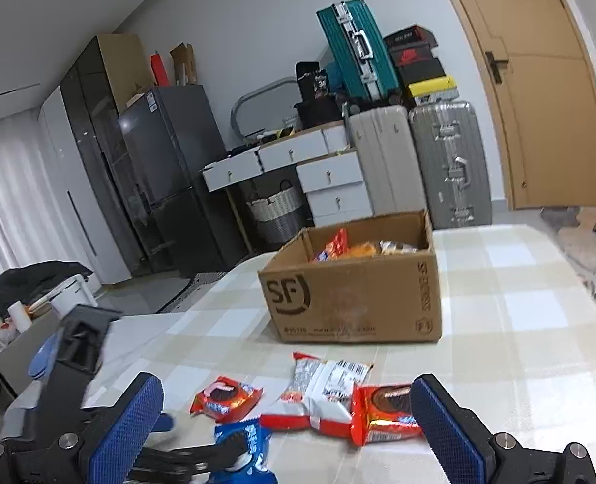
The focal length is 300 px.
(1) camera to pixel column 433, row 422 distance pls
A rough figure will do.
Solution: 0.08m
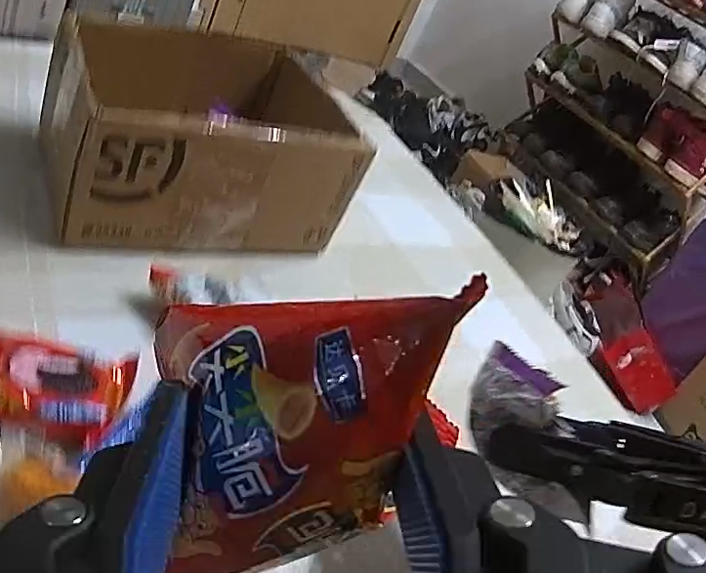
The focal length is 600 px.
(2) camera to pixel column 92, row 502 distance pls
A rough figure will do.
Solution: 0.08m
